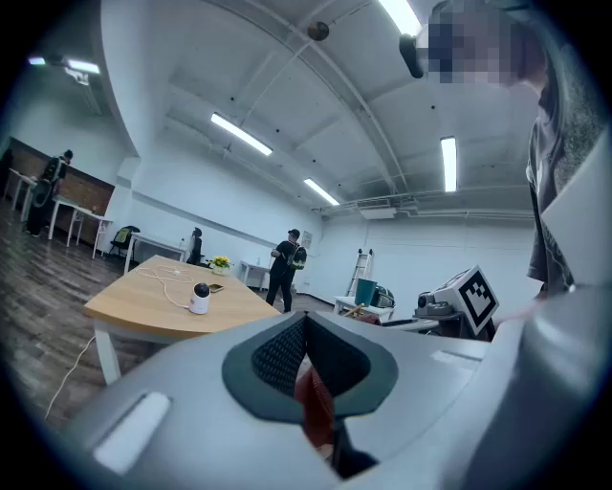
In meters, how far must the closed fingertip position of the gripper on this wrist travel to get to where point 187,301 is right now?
0.68

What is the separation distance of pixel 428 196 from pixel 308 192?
10.864 feet

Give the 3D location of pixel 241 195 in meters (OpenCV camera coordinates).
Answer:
(-1.648, -1.206, 3.453)

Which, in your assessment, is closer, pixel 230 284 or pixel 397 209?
pixel 230 284

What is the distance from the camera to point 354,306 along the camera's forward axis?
4.596ft

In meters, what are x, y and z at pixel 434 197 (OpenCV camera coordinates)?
(3.102, -1.072, 2.684)

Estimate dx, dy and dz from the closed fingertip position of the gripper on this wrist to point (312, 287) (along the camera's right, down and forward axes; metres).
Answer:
(0.240, 1.556, 4.851)

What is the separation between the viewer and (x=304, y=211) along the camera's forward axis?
490.0cm

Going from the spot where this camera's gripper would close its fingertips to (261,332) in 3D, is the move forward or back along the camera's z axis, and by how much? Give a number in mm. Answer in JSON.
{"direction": "back", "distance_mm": 34}

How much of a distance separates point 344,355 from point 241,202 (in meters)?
3.95

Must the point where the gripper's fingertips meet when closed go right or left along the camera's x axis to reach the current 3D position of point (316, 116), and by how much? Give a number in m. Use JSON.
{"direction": "right", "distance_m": 0.181}

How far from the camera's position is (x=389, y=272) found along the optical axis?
10.968 ft

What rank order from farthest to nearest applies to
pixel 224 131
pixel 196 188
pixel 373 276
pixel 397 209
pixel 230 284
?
pixel 373 276, pixel 397 209, pixel 196 188, pixel 224 131, pixel 230 284

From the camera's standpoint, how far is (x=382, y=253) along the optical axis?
11.934 feet

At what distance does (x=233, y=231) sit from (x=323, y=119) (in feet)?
10.44

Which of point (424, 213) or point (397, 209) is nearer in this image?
point (424, 213)

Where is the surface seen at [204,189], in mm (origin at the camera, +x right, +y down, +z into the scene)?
(-2343, -1215, 2835)

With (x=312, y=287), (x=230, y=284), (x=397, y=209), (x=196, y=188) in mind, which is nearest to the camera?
(x=230, y=284)

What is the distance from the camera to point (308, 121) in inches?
85.30

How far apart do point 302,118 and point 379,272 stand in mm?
3913

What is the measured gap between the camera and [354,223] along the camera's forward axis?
460.7 cm

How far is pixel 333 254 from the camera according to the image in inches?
189.09

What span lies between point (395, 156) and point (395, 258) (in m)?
2.43

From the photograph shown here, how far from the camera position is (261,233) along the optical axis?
3.91 meters

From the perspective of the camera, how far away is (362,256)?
3975 mm

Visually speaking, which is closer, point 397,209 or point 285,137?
point 285,137

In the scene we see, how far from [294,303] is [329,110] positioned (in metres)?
4.32
